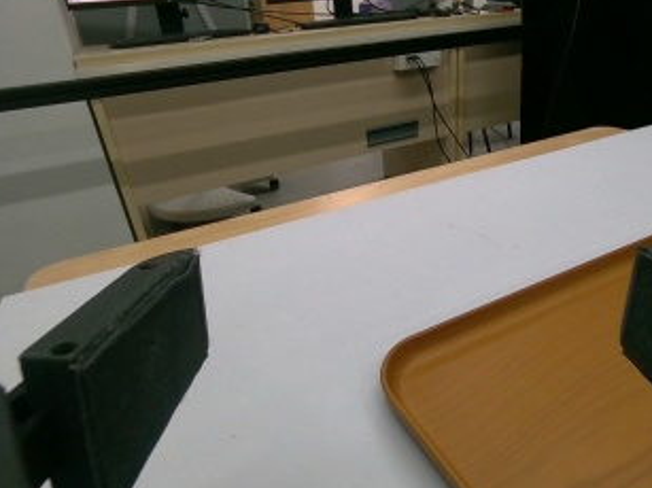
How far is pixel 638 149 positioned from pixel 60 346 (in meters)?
0.626

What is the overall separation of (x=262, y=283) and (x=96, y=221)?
110.9 cm

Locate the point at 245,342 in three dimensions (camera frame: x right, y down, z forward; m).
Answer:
(-0.049, 0.061, 0.290)

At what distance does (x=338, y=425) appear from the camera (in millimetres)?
223

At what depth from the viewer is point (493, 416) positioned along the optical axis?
21.1 cm

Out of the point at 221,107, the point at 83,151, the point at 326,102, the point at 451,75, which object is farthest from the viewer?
the point at 451,75

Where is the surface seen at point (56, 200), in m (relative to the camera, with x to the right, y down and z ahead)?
(-0.692, -0.113, 1.243)

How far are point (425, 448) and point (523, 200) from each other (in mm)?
306

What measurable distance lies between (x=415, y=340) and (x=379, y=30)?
1306 millimetres

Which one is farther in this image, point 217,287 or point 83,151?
point 83,151

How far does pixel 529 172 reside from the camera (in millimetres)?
491

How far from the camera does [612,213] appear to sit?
382 millimetres

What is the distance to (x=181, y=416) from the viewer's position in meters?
0.241

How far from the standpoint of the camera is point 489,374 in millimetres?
235

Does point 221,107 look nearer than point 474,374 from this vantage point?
No

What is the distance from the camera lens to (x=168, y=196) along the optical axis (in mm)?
1400

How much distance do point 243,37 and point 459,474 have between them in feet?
4.525

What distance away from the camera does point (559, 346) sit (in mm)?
245

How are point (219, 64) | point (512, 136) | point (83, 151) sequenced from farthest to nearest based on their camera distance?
point (512, 136), point (83, 151), point (219, 64)

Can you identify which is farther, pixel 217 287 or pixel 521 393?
pixel 217 287

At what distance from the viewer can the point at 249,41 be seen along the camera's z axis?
49.93 inches

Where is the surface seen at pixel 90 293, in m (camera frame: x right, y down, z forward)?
(-0.179, 0.038, 0.367)

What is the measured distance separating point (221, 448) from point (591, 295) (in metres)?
0.233
